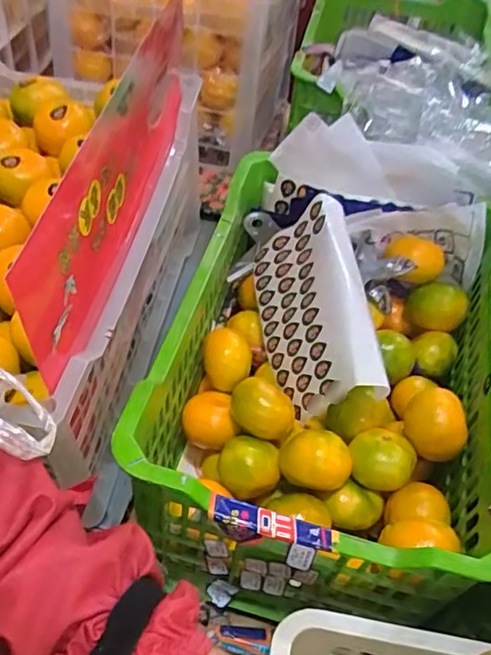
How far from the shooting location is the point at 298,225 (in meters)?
0.66

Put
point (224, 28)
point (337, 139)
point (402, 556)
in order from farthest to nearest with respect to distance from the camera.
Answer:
point (224, 28)
point (337, 139)
point (402, 556)

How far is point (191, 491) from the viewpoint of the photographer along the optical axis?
1.326 feet

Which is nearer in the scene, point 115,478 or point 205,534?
point 205,534

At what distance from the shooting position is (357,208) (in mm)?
736

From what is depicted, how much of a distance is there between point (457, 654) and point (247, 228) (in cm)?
51.5

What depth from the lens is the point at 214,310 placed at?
67.0 cm

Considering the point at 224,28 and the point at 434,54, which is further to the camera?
the point at 224,28

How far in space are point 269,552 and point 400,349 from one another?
0.28 meters

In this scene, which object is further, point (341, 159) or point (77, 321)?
point (341, 159)

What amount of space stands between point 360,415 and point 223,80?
0.65 meters

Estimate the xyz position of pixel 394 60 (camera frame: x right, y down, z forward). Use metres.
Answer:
(0.209, -0.368, 0.916)

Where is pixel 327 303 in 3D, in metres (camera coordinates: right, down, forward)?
(0.078, -0.019, 0.571)

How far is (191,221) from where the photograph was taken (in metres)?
0.90

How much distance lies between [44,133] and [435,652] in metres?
0.69

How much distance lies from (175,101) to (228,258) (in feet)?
0.66

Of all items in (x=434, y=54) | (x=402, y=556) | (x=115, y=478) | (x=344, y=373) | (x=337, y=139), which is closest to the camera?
(x=402, y=556)

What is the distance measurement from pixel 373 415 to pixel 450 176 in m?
0.30

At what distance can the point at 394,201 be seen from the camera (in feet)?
2.41

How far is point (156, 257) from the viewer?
0.74 meters

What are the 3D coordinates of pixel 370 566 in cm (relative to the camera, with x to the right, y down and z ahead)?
(10.3, 19.7, 44.8)

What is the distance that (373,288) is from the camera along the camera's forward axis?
2.112 feet

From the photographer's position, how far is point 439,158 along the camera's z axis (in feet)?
2.33
